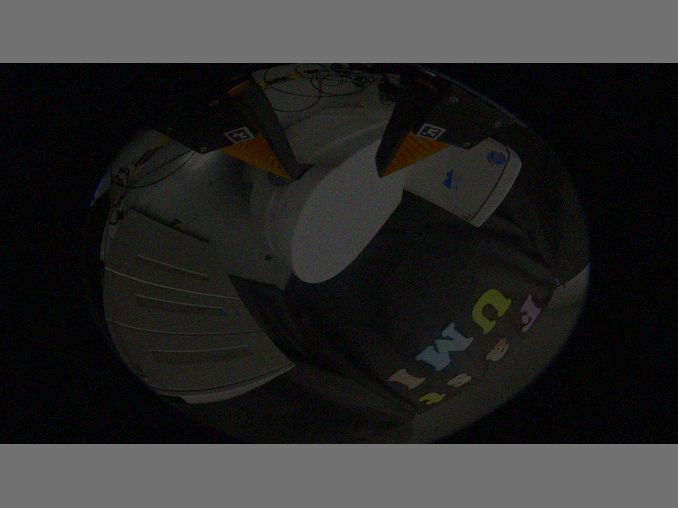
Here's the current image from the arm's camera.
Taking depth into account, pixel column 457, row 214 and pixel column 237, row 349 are 0.629 m apart.
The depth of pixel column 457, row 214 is 0.406 m.
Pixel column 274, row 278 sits 0.936 m from the camera.
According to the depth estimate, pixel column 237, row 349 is 0.197 m from the camera.
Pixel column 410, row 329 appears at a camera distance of 0.846 m.
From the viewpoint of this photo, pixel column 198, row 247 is 0.378 m away.
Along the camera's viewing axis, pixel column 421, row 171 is 0.371 m out.
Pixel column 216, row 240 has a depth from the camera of 0.520 m.
